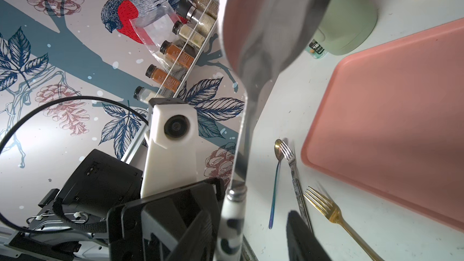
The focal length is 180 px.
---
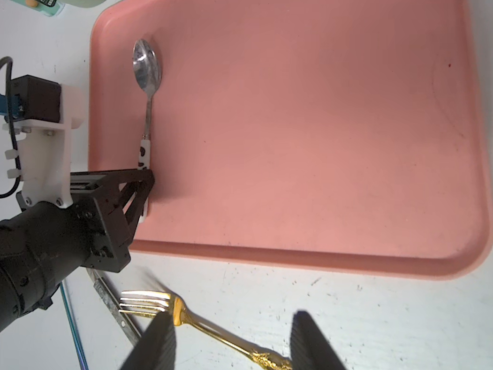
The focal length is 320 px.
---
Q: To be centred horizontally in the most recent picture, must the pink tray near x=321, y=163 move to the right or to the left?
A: left
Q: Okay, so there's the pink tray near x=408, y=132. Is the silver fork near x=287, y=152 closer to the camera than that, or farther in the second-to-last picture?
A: farther
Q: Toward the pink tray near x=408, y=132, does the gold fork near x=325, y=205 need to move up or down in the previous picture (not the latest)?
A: up
